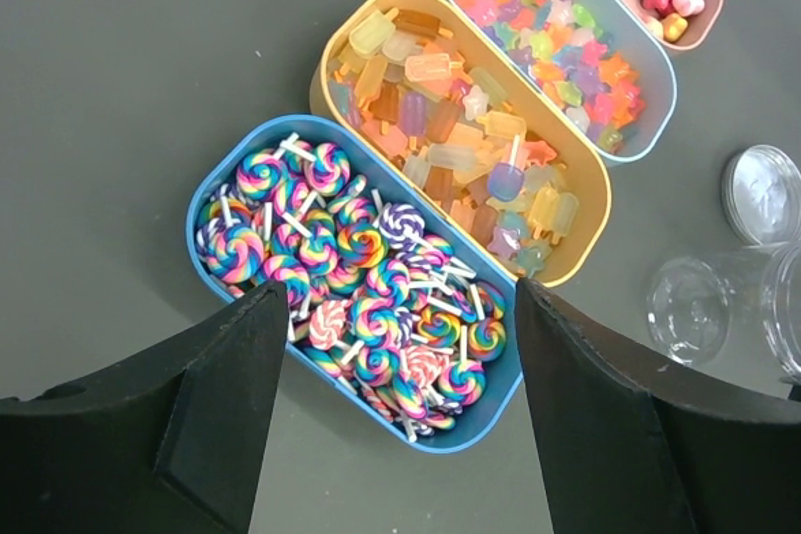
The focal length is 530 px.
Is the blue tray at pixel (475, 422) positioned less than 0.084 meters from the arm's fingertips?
no
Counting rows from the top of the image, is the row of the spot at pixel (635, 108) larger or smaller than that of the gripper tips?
smaller
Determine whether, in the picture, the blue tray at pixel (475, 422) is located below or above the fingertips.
below
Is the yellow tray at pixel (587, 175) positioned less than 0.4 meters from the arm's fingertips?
yes
